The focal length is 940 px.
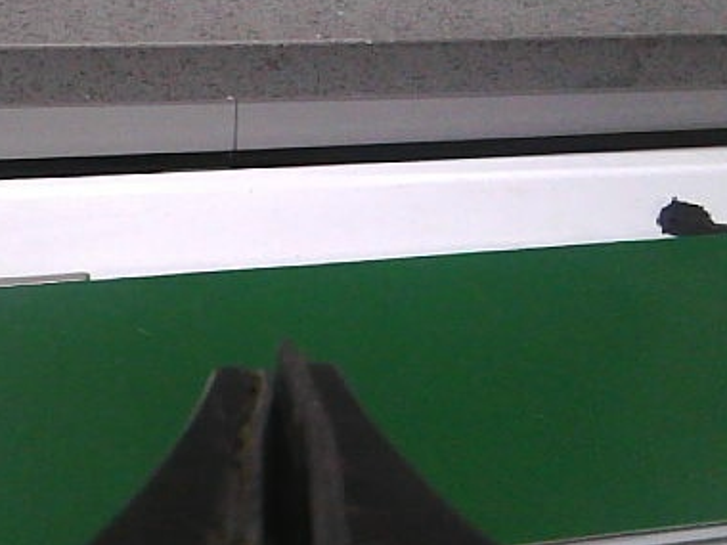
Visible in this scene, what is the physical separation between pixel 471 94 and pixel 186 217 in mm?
192

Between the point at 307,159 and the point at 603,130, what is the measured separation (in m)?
0.202

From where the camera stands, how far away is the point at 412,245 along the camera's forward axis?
560mm

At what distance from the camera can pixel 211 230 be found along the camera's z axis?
0.548 m

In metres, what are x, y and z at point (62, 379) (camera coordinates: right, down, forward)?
(-0.123, 0.044, 0.378)

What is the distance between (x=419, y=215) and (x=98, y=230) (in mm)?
194

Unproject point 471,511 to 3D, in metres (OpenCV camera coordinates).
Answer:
(0.039, 0.088, 0.362)

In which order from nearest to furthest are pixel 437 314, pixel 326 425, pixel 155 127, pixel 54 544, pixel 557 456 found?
pixel 326 425, pixel 54 544, pixel 557 456, pixel 437 314, pixel 155 127

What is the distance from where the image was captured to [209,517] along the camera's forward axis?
0.240 feet

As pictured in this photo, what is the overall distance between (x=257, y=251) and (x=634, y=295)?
207 mm

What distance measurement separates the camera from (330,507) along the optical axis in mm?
76

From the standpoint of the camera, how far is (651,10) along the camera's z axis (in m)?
0.598

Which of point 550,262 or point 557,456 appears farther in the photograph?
point 550,262

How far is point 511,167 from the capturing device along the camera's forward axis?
626 millimetres

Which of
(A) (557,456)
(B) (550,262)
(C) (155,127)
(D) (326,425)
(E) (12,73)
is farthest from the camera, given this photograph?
(C) (155,127)

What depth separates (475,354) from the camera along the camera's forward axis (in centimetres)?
41.5

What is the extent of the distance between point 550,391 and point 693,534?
0.073 m

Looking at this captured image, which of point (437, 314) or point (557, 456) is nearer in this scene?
point (557, 456)

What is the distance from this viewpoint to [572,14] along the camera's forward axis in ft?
1.915

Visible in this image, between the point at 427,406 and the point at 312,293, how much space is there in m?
0.075

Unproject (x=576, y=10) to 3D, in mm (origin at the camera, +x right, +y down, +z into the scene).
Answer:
(131, -162, 588)

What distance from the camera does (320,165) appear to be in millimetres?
606
